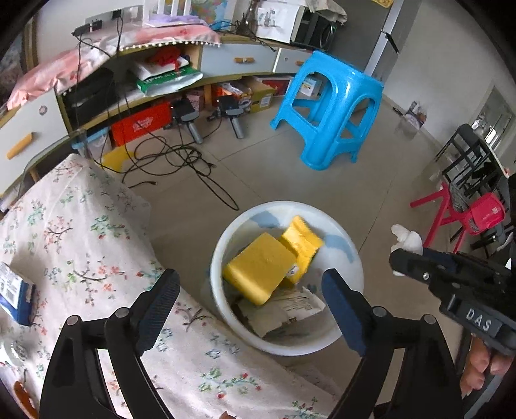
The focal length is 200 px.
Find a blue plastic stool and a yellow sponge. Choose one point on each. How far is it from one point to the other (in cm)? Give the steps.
Blue plastic stool: at (348, 86), depth ≈ 54.2 cm
Yellow sponge: at (258, 269), depth ≈ 22.1 cm
Difference in the image plane ≈ 63.4 cm
Depth difference = 54.2 − 22.1 = 32.1 cm
Straight-line distance = √(difference in the image plane² + depth difference²) = √(63.4² + 32.1²) = 71.1 cm
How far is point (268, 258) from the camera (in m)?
0.234
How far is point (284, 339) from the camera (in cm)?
19.4
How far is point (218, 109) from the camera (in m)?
0.775
